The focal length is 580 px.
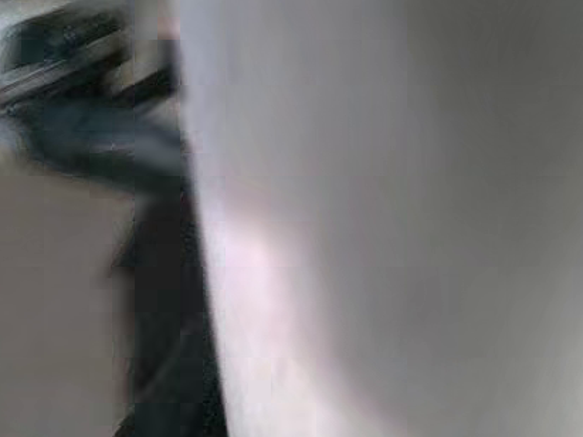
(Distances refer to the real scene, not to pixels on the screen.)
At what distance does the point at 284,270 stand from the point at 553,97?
0.090 feet

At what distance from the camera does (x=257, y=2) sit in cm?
4.6

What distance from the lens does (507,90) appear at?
4.4 centimetres

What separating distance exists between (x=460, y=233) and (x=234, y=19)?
26 millimetres

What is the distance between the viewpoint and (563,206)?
47 millimetres

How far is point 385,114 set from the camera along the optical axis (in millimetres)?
45

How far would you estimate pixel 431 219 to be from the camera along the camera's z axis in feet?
0.156

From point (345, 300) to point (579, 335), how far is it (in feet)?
0.074

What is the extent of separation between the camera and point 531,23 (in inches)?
1.63

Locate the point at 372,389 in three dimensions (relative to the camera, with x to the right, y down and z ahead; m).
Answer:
(0.008, 0.017, 0.056)

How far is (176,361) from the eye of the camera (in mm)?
72

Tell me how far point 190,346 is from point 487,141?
4.6cm

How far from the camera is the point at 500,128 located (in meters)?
0.045

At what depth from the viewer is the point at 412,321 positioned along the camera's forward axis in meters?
0.052

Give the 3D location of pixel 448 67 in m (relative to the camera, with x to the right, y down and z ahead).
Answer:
(0.012, -0.011, 0.043)

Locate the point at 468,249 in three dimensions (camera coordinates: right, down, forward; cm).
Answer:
(1.5, 0.3, 4.8)

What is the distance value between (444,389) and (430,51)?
3.1 cm
